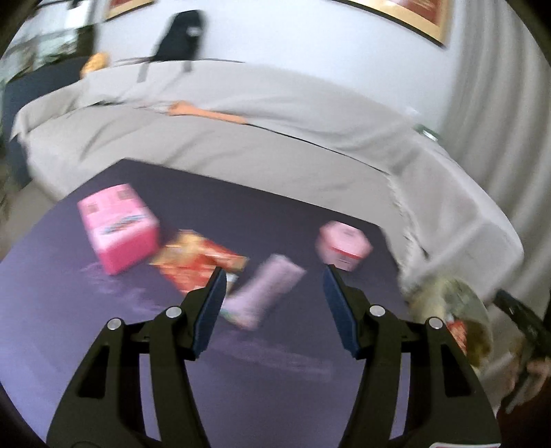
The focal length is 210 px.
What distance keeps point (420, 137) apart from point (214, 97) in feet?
3.043

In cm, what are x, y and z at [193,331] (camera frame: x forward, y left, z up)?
(6.7, 3.0, -4.1)

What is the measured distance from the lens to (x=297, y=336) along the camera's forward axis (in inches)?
7.37

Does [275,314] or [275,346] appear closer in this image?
[275,346]

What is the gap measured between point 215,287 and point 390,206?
0.595 metres

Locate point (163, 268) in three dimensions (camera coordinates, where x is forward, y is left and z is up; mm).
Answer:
(199, 117, -51)

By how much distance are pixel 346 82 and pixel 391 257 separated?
3.143 ft

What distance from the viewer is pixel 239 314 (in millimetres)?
180

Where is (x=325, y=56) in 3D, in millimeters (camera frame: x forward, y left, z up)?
(810, -265, 835)

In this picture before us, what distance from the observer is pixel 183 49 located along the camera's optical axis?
2.512 feet

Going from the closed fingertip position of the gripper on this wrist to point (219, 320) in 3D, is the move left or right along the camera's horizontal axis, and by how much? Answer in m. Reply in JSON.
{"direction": "left", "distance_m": 0.052}

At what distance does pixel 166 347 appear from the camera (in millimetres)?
55

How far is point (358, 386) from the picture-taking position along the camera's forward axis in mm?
147

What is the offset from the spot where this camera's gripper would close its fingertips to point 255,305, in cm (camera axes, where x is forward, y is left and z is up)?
(6.0, 1.7, -4.6)

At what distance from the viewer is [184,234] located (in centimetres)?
22.9

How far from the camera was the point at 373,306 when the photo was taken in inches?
3.00

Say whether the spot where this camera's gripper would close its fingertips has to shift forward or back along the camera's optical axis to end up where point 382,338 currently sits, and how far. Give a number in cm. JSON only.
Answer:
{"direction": "back", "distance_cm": 7.2}

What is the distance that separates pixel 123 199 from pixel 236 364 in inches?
8.80

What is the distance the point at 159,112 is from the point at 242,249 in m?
1.016

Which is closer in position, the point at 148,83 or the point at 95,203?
the point at 95,203

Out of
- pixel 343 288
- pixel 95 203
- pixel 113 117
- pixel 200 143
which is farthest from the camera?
pixel 113 117

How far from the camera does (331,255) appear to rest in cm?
26.9

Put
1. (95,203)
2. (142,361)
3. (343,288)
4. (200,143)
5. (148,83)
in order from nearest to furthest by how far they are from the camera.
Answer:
1. (343,288)
2. (142,361)
3. (95,203)
4. (200,143)
5. (148,83)

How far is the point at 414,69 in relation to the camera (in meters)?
0.704

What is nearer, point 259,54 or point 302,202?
point 302,202

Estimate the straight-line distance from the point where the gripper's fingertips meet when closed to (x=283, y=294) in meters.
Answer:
0.107

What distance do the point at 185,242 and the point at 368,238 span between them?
0.295 m
